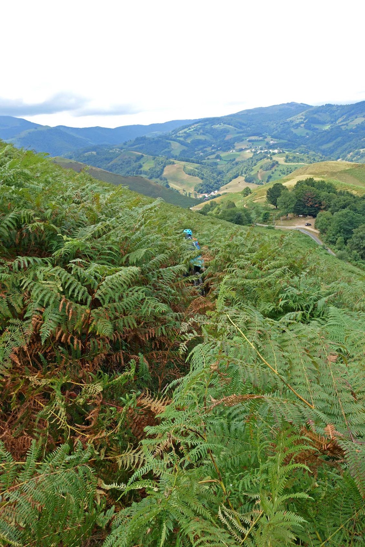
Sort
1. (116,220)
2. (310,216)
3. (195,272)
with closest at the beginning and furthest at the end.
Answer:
(116,220) < (195,272) < (310,216)

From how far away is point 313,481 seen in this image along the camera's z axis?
160cm

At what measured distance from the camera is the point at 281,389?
6.81 ft

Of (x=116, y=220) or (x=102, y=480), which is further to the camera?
(x=116, y=220)

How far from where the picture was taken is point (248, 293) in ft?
18.3

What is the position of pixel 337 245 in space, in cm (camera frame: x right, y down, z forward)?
(3130, -561, 5625)

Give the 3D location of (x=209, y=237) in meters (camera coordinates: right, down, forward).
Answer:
(1.00, -1.34, 10.44)

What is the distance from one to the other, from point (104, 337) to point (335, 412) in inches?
99.0

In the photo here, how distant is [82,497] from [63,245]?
3.06 m

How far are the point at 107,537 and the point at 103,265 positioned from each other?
267 cm

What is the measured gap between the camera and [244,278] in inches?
232

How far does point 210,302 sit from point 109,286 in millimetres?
1821

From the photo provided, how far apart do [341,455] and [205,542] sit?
879 mm

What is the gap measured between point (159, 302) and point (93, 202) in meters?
3.04

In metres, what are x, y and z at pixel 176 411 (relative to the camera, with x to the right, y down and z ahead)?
(-0.05, 1.10, 2.21)

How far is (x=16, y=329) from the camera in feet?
9.98

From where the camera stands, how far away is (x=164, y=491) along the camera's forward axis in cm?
172

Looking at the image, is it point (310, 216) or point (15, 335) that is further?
point (310, 216)

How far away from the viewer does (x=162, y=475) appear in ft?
5.93

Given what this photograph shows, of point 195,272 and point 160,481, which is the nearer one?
point 160,481

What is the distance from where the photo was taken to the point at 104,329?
313cm

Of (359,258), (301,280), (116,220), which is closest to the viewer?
(116,220)

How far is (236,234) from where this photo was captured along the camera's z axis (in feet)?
29.9
